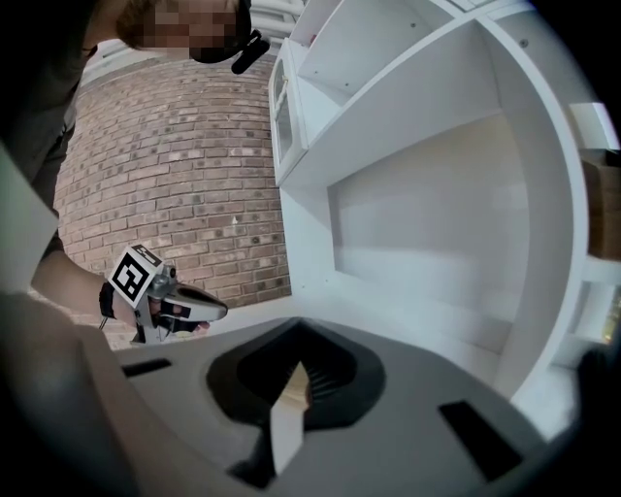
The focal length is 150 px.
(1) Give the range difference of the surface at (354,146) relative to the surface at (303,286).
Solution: -34.0 centimetres.
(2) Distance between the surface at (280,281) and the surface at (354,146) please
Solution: 69.7 centimetres.
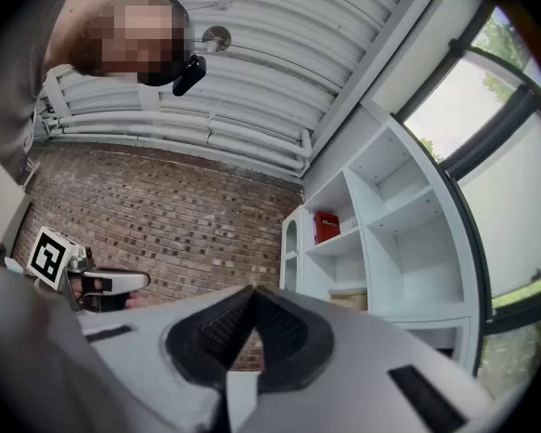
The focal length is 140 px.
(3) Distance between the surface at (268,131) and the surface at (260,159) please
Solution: 35.5 centimetres.
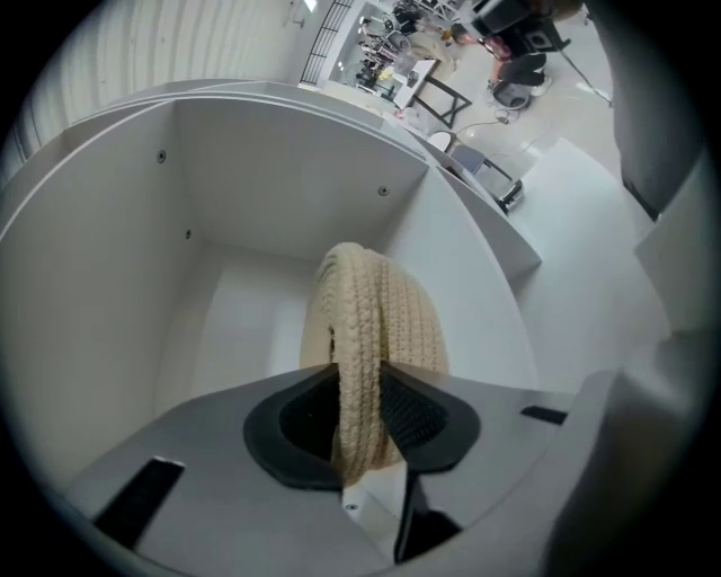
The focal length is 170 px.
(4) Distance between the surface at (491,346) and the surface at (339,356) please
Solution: 9.8 centimetres.
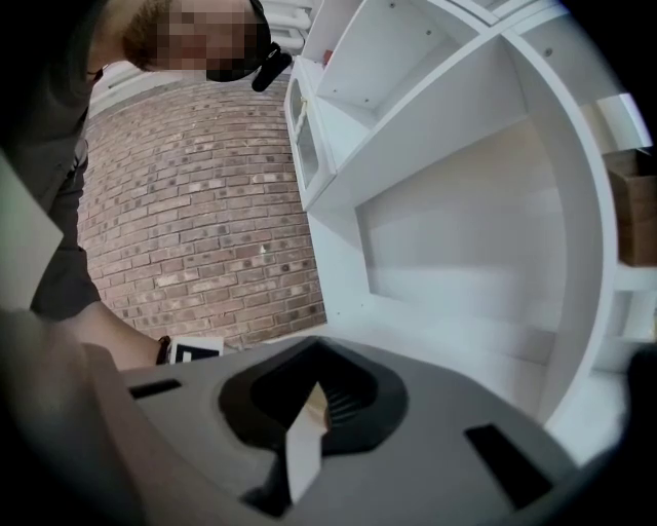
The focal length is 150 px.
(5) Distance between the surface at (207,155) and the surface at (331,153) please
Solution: 69.4 centimetres.
